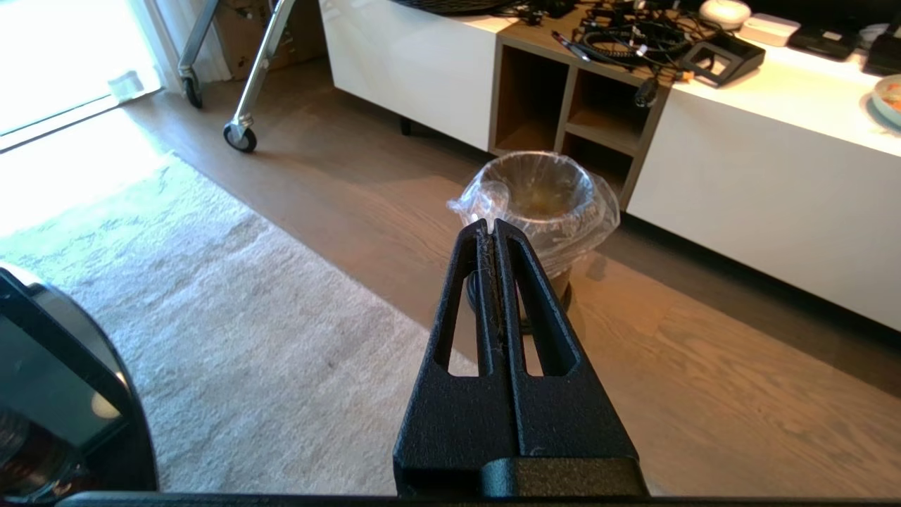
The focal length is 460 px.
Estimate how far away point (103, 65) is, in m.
1.592
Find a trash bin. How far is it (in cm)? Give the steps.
Position in the image: (541, 194)
Edges: (487, 163), (591, 250)
Apparent span = sqrt((591 - 487)^2 + (250 - 163)^2) = 136 px
True span ≈ 24.7 cm
Distance = focal length * true span / apparent span = 460 * 24.7 / 136 = 83.5 cm
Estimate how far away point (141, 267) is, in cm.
109.8
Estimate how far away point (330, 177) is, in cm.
134.2
